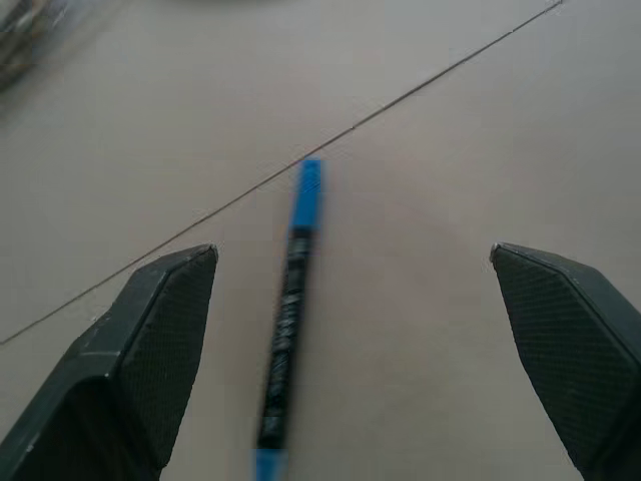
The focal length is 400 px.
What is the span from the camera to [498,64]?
0.181 metres

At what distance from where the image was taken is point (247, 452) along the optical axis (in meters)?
0.135

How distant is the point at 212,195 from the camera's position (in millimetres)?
183

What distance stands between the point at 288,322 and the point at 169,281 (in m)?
0.085

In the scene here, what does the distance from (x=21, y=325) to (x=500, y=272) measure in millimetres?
199

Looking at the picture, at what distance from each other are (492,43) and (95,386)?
0.686ft

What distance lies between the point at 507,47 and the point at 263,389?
186mm

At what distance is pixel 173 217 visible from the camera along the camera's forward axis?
0.598 feet

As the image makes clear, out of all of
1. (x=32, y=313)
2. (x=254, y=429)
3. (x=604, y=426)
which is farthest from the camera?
(x=32, y=313)

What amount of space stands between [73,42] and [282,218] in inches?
7.46

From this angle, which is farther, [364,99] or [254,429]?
[364,99]

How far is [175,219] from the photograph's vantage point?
0.596 ft

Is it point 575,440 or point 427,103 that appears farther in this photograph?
point 427,103

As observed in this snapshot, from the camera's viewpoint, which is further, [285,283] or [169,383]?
[285,283]

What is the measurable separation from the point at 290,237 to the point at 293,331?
0.127 ft

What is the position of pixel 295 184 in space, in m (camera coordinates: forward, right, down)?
(0.180, -0.011, -0.027)

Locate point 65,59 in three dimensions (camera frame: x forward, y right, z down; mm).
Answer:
(237, -155, -112)

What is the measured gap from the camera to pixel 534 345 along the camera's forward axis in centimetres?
8.1

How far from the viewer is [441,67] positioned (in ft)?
0.613

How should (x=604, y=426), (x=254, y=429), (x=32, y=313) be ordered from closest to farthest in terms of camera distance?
1. (x=604, y=426)
2. (x=254, y=429)
3. (x=32, y=313)

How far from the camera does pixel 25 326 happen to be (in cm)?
17.6

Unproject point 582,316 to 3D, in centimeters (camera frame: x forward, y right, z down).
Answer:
(6.6, 4.4, 1.2)

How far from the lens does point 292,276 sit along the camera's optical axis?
159 mm
